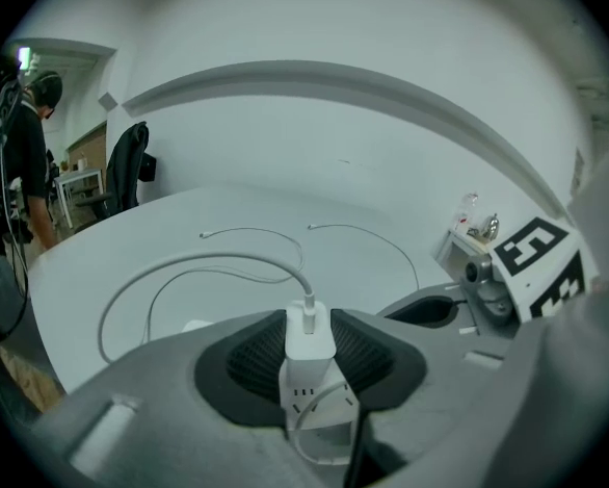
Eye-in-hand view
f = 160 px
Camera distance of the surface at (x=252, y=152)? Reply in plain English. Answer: 95.4 centimetres from the camera.
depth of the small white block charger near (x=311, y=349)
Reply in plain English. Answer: 9.6 centimetres from the camera.
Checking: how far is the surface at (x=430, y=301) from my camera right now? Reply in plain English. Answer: 13.1 centimetres from the camera.
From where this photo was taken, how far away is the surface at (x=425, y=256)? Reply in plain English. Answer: The depth is 41.8 centimetres.
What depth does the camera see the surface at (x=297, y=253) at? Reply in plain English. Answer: About 34.2 centimetres.
